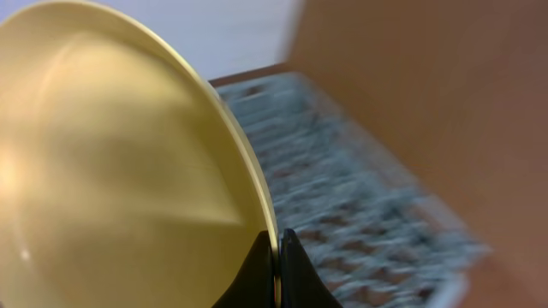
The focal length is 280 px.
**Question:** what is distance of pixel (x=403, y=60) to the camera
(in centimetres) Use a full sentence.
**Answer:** The distance from the camera to pixel (x=403, y=60) is 54.3 cm.

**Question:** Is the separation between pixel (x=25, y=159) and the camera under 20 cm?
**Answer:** Yes

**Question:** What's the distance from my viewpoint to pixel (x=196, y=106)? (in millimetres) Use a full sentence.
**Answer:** The depth of pixel (x=196, y=106) is 118 mm.

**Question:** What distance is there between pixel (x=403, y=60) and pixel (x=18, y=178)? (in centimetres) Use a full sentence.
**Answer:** The distance separating pixel (x=403, y=60) and pixel (x=18, y=178) is roughly 59.3 cm.

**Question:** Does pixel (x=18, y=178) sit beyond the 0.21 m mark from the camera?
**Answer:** No

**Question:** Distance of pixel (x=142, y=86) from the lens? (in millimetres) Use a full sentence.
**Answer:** The depth of pixel (x=142, y=86) is 126 mm.

